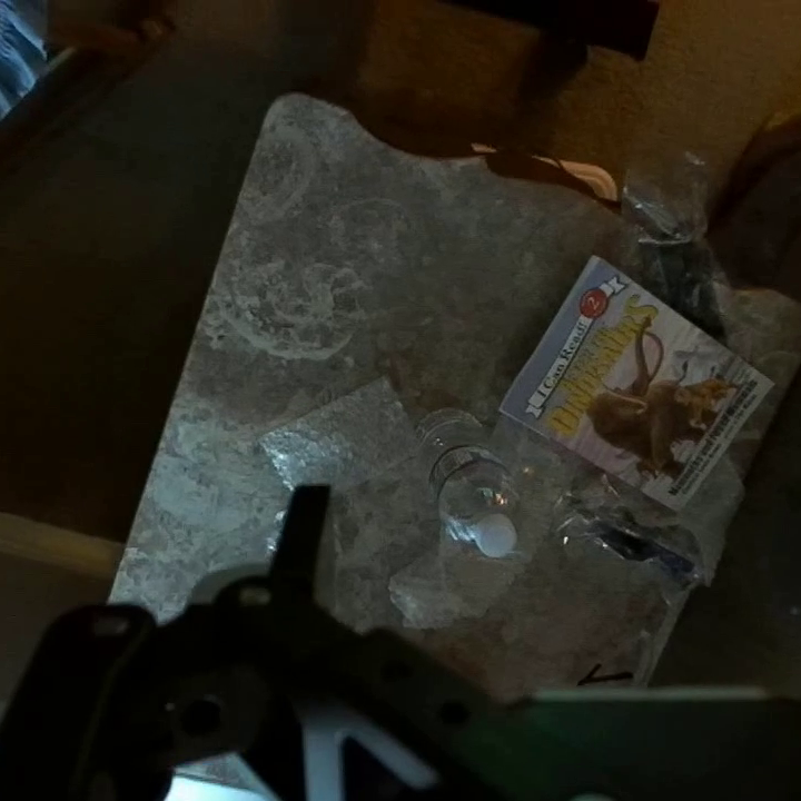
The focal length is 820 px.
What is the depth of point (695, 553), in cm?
79.1
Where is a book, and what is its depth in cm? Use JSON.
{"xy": [633, 387], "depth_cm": 73.0}
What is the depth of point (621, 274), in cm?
68.9
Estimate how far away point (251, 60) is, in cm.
114.3
